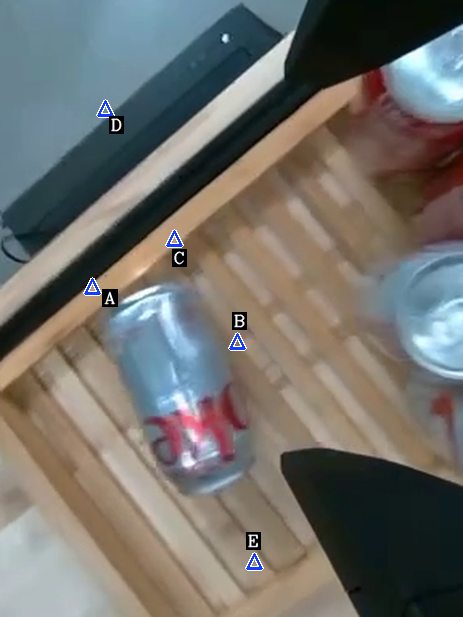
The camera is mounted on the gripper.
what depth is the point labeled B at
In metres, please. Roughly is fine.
0.36 m, roughly.

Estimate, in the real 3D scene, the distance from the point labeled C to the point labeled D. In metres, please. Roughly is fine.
I'd say 1.00 m.

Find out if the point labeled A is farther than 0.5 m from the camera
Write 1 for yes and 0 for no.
0

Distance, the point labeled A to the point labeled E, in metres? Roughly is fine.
Roughly 0.22 m in a straight line.

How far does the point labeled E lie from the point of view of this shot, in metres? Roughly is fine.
It's roughly 0.37 m from the lens.

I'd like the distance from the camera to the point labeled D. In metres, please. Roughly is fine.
About 1.21 m.

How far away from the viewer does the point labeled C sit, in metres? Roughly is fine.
About 0.35 m from the camera.

